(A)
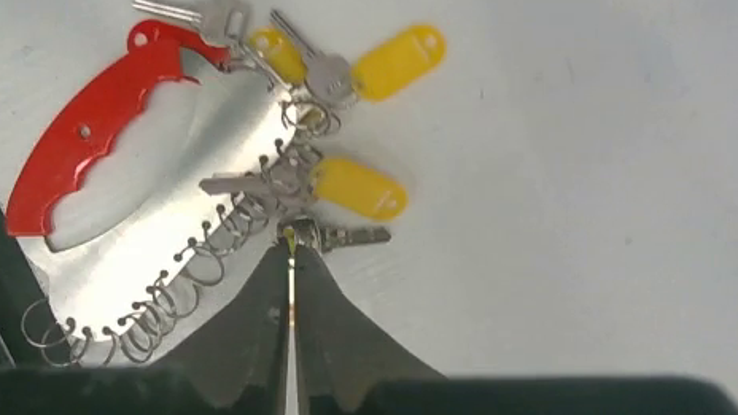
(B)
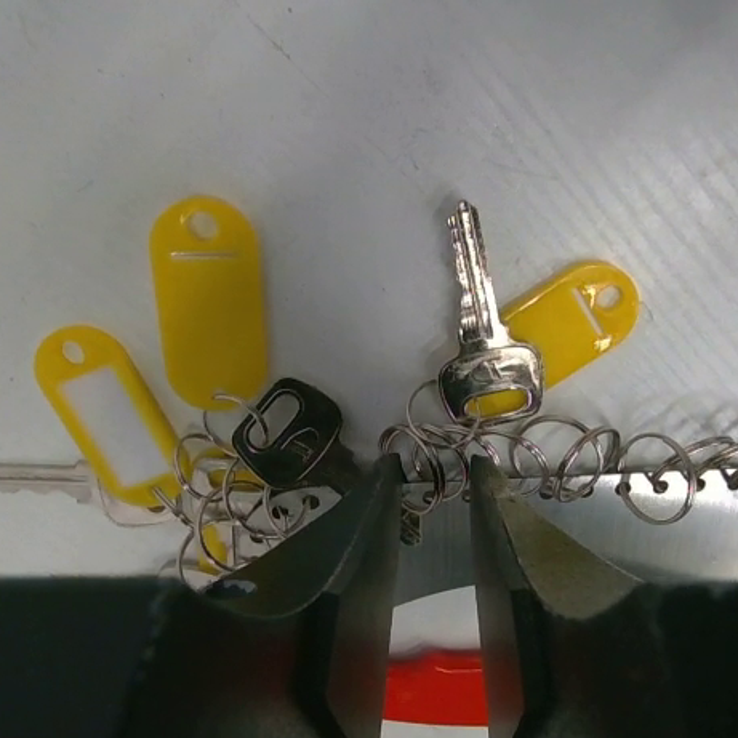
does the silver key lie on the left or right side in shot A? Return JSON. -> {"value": "left"}
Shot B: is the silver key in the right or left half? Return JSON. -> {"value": "right"}
